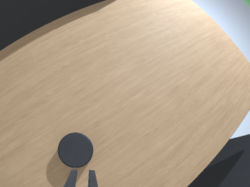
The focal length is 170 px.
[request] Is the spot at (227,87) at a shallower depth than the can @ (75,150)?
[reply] nope
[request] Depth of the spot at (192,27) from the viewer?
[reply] It's 66.7 cm away.
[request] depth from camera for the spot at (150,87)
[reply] Estimated at 50.1 cm.
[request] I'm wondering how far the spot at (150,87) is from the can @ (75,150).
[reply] About 28.0 cm, straight-line.
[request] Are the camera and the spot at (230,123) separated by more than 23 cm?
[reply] yep
